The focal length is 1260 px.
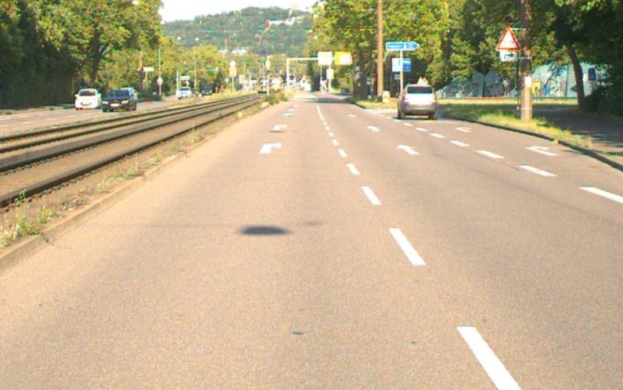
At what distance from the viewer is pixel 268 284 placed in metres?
9.72

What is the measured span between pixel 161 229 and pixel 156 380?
6927 millimetres

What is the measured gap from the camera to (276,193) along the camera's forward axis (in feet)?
58.8

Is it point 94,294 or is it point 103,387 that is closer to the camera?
point 103,387

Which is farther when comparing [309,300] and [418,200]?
[418,200]

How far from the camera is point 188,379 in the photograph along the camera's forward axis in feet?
22.1

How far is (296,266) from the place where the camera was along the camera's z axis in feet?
35.1

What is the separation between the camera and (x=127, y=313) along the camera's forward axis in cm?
850

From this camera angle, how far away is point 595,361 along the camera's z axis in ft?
23.0

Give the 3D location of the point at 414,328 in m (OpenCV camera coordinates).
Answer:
(0.65, 0.79, 7.95)

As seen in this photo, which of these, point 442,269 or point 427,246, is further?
point 427,246

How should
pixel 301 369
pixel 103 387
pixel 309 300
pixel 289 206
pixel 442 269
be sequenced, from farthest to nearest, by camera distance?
pixel 289 206
pixel 442 269
pixel 309 300
pixel 301 369
pixel 103 387

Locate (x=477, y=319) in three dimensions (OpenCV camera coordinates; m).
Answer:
(1.09, 0.77, 8.30)

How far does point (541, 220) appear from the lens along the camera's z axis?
14498 millimetres

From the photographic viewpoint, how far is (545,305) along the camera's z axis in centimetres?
871

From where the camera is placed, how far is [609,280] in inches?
388

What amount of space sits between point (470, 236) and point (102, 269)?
4055mm

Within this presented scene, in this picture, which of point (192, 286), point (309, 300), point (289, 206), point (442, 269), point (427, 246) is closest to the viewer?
point (309, 300)

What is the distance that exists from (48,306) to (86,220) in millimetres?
5752

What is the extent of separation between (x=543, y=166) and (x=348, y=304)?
1579cm

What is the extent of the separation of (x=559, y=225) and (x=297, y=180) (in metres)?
6.96

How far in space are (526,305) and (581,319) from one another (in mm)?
587

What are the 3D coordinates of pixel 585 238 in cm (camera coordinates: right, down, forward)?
(275, 42, 1267)
